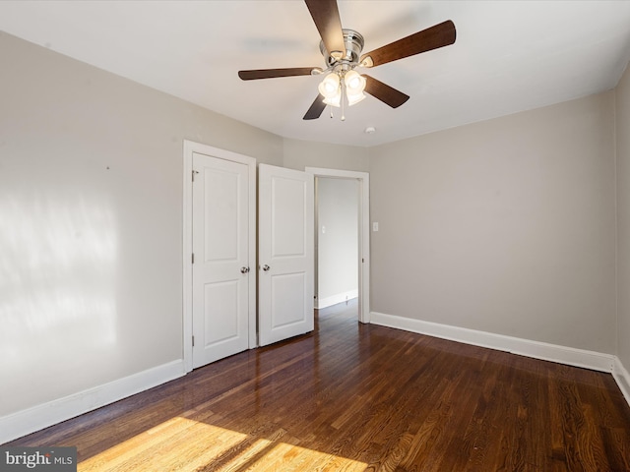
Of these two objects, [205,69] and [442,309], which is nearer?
[205,69]

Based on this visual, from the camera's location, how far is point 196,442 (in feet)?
5.82

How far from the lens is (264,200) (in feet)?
10.8

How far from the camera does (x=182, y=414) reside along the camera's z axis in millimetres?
2064

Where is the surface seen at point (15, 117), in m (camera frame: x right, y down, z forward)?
(-1.90, -0.75, 1.84)

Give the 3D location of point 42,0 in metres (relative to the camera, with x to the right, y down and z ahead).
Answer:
(-1.48, -1.28, 1.58)

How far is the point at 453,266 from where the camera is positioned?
11.4 feet

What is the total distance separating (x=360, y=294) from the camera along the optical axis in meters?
4.18

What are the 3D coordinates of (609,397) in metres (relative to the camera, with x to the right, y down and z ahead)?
(2.25, 1.23, 2.22)

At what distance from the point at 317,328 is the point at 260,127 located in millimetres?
2682

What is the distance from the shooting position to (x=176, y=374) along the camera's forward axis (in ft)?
8.59

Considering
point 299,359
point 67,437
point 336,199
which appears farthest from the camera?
point 336,199

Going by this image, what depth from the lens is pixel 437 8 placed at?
162cm

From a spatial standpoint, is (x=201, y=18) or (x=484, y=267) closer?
(x=201, y=18)

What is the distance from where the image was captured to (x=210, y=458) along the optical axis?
1.64 meters

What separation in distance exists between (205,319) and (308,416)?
1.40m

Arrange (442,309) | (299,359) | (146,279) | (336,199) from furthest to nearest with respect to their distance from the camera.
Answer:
1. (336,199)
2. (442,309)
3. (299,359)
4. (146,279)

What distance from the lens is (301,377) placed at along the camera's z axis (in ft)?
8.55

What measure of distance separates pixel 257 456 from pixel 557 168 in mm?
3516

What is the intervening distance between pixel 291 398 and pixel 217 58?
259 cm

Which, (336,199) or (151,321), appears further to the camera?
(336,199)

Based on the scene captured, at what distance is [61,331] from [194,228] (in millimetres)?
1219

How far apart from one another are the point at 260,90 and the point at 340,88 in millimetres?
978
